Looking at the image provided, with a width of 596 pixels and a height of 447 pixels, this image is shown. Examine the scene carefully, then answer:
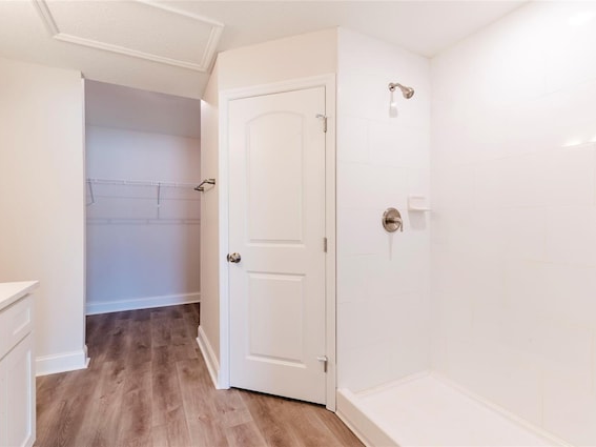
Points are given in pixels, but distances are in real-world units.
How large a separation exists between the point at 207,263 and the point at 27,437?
1.41 meters

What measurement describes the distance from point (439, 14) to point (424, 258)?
1469 mm

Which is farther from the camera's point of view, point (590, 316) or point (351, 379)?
point (351, 379)

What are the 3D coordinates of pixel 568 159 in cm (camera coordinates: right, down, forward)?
(129, -31, 138)

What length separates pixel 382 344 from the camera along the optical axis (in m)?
1.88

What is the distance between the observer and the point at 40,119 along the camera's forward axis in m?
2.20

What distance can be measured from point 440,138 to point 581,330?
1292 mm

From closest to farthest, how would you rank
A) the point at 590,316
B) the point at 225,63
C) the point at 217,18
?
1. the point at 590,316
2. the point at 217,18
3. the point at 225,63

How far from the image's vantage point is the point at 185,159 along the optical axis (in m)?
4.18

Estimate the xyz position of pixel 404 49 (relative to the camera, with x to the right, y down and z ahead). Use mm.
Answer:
(710, -1161, 1947)

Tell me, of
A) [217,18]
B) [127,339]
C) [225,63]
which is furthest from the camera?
[127,339]

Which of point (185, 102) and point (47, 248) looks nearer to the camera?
point (47, 248)

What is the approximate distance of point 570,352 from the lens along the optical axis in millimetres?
1370

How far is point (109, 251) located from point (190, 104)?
2.19 meters

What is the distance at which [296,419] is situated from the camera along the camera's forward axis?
1.70 m

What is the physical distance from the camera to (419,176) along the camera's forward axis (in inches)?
79.3

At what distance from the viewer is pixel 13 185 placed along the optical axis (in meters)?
2.15

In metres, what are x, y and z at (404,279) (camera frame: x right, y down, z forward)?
(0.72, 0.38, 1.96)

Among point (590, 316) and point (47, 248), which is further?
point (47, 248)

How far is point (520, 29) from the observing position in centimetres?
155

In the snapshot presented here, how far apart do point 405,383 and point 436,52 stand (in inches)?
88.1

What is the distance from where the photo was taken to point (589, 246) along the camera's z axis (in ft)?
4.29

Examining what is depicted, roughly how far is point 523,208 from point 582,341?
2.17 ft
